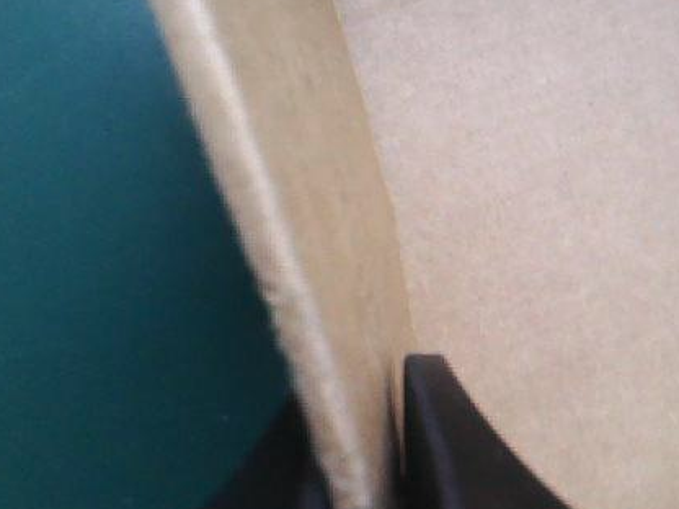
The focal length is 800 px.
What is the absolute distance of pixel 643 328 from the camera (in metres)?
0.178

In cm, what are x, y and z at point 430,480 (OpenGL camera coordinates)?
(1.0, -2.4, -8.8)

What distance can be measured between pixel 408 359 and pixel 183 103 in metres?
0.077

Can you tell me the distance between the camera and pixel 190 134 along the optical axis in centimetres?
16.9

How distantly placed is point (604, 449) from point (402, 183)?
0.251 feet

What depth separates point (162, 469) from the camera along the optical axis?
18.7cm

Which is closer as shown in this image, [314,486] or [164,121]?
[314,486]

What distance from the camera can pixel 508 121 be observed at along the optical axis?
0.166m

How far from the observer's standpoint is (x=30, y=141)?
168mm

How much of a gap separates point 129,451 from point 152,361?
22 millimetres

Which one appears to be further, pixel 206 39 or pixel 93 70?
pixel 93 70

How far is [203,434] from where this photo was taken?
185 millimetres

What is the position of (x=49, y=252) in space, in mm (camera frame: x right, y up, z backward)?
(-61, 1, -174)

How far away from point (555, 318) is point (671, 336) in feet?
0.088

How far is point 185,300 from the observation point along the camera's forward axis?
0.177m

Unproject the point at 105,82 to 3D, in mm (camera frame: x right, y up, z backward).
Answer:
(-48, 35, -166)

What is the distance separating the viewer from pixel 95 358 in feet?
0.590

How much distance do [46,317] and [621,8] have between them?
5.38 inches

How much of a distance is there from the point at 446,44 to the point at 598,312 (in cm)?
6.7

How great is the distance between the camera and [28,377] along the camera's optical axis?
0.591ft

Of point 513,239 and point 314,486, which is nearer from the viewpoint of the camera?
point 314,486
